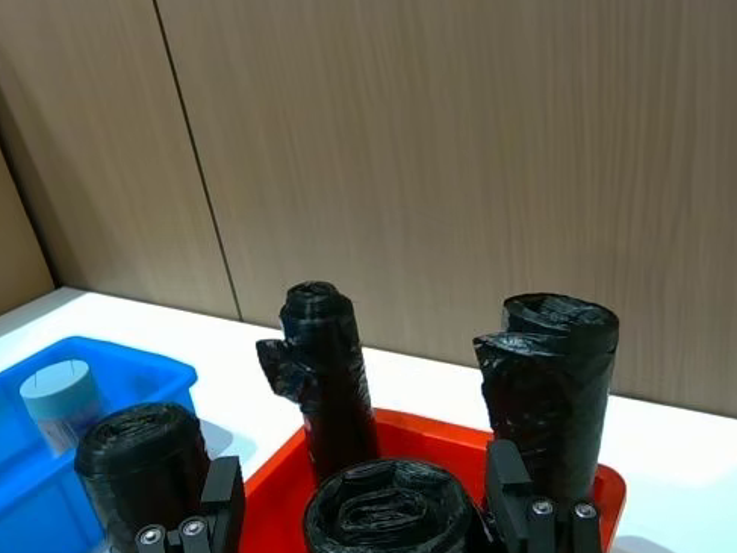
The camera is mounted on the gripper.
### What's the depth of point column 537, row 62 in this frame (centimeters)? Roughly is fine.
37 centimeters.

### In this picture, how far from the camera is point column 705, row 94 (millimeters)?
331 millimeters.

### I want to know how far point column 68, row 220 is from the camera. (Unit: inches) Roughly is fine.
31 inches.

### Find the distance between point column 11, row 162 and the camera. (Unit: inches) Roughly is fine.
32 inches.

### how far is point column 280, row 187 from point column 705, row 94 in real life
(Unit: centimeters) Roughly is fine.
34 centimeters.

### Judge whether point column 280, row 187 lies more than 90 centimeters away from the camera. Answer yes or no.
No.

